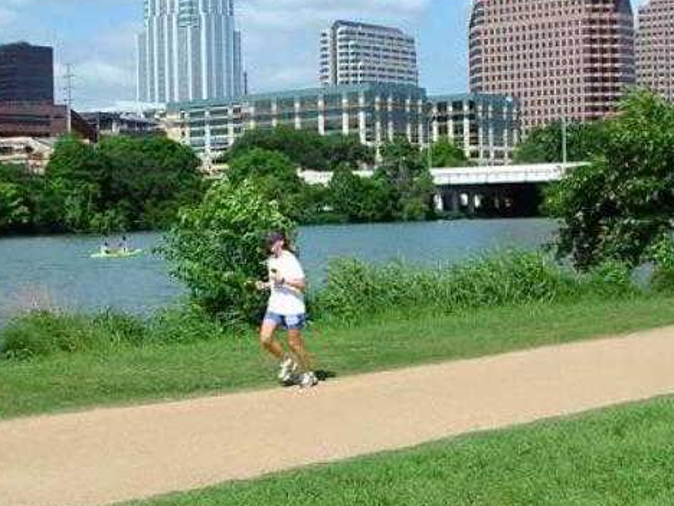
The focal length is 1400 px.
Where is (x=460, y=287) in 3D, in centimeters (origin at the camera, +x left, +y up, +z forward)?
(-206, -58, 2339)

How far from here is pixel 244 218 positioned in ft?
68.4

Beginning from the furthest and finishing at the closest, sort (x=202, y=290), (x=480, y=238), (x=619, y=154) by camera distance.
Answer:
(x=480, y=238) > (x=619, y=154) > (x=202, y=290)

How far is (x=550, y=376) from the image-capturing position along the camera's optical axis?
13251 millimetres

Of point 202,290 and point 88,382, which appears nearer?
point 88,382

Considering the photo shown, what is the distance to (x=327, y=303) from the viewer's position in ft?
73.4

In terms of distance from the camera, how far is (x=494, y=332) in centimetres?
1741

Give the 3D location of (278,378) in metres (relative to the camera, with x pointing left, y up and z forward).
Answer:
(0.55, -1.18, 13.29)

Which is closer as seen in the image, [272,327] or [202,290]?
[272,327]

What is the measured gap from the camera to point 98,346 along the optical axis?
18.0 metres

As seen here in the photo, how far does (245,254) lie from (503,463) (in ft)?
42.3

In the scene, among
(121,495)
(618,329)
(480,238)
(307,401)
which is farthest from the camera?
(480,238)

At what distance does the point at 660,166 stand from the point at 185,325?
12.8 m

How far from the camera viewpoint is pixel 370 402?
38.6 ft

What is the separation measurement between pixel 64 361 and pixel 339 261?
8.77 meters

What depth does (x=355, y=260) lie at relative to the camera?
23.8m

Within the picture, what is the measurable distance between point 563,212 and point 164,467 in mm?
22598

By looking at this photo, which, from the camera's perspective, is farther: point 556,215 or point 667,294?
point 556,215

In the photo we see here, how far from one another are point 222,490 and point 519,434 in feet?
7.91

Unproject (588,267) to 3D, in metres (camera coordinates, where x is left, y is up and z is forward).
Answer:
(-5.30, -0.31, 29.33)

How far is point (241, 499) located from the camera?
300 inches

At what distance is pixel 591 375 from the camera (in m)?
13.3

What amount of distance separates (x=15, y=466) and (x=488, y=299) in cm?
1493
